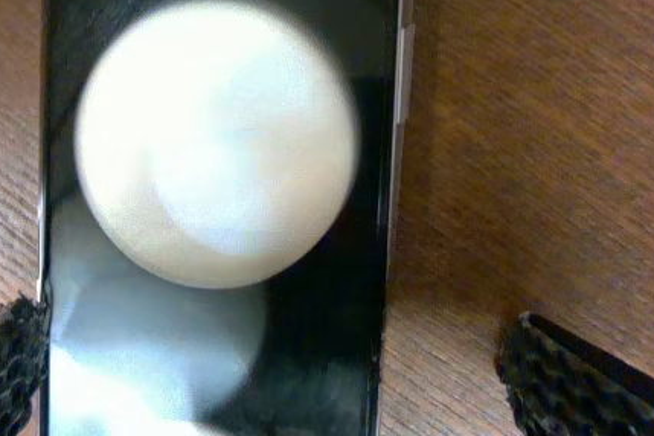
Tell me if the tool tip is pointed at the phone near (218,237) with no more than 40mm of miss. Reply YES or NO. YES
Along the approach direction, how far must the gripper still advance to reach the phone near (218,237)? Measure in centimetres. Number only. 1
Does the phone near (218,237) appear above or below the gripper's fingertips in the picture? above
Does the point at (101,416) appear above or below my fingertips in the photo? below
